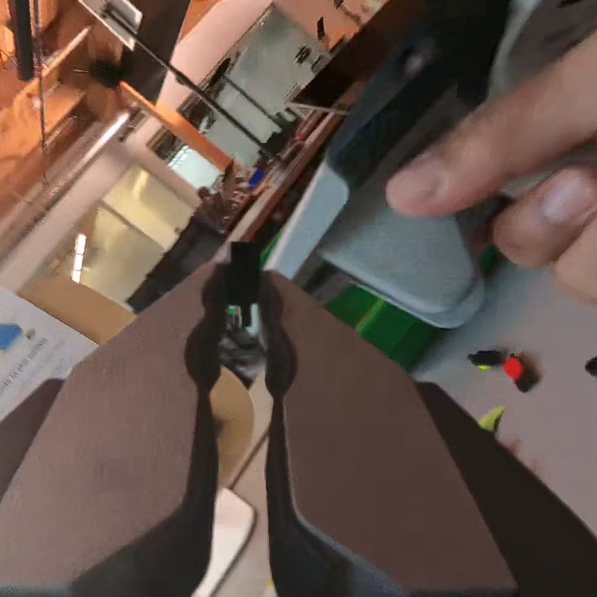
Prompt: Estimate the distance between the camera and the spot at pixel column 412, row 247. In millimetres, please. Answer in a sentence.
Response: The spot at pixel column 412, row 247 is at a depth of 181 mm.

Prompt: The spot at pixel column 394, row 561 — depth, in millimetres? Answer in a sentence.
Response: The image puts the spot at pixel column 394, row 561 at a depth of 67 mm.

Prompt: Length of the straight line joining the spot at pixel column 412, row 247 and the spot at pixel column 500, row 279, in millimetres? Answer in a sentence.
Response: As the crow flies, the spot at pixel column 412, row 247 to the spot at pixel column 500, row 279 is 219 mm.

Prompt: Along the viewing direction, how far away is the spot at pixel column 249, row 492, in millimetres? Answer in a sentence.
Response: From the lens, the spot at pixel column 249, row 492 is about 476 mm away.

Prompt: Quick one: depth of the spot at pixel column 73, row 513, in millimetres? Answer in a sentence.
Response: The scene depth at the spot at pixel column 73, row 513 is 69 mm.

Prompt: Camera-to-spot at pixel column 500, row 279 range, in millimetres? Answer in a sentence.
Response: The camera is separated from the spot at pixel column 500, row 279 by 379 mm.

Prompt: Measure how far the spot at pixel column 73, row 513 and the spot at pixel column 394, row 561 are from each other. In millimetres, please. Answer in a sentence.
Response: In the real scene, the spot at pixel column 73, row 513 and the spot at pixel column 394, row 561 are separated by 40 mm, point to point.

